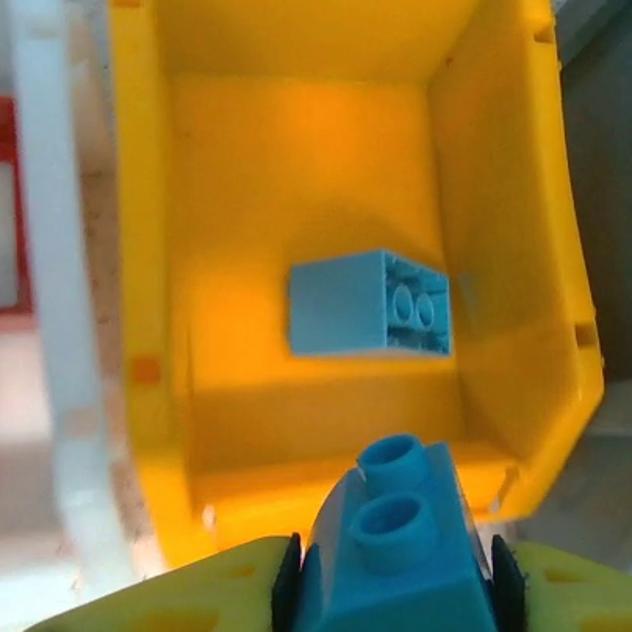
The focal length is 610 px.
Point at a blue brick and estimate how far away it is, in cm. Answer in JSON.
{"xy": [373, 302], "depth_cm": 19.1}
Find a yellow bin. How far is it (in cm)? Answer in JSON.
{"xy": [310, 116], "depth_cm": 22.9}
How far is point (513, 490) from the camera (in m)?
0.189
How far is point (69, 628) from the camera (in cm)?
6.3
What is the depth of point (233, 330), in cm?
21.3
